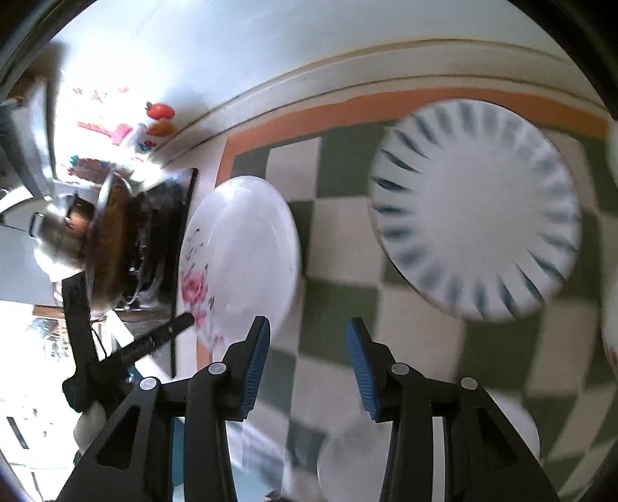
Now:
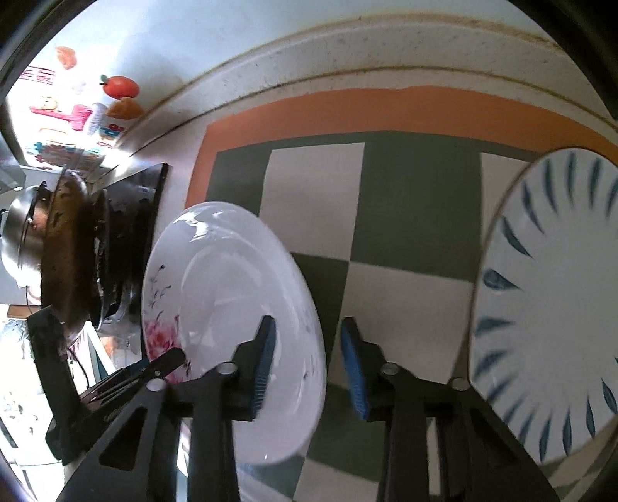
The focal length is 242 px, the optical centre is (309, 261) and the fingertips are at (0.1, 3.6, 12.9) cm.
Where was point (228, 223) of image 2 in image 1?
[250, 192]
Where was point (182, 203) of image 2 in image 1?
[211, 192]
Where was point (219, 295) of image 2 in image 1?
[240, 246]
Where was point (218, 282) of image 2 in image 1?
[240, 238]
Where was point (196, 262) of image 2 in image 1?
[224, 224]
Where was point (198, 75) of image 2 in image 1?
[220, 104]
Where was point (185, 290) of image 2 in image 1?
[214, 247]
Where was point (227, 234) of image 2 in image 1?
[249, 201]
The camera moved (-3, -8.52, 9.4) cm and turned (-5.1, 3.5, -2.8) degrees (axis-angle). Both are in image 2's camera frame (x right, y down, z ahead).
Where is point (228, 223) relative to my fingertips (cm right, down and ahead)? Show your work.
In image 1: (250, 192)
Lens distortion: too large to triangulate
Estimated depth ≈ 15.6 cm
Right of the camera ≈ -5.5 cm
Down from the camera ≈ -2.6 cm
Offset = (right, down, depth) - fingertips = (-5.5, -2.6, 15.6) - (0.1, 3.6, 12.9) = (-5.6, -6.2, 2.7) cm
Between the fingers? no
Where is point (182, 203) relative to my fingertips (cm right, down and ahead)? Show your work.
In image 1: (211, 192)
Lens distortion: too large to triangulate
Estimated depth ≈ 23.8 cm
Right of the camera ≈ -14.1 cm
Down from the camera ≈ -6.5 cm
Offset = (right, down, depth) - fingertips = (-14.1, -6.5, 23.8) - (0.1, 3.6, 12.9) = (-14.2, -10.1, 10.9) cm
Between the fingers? no
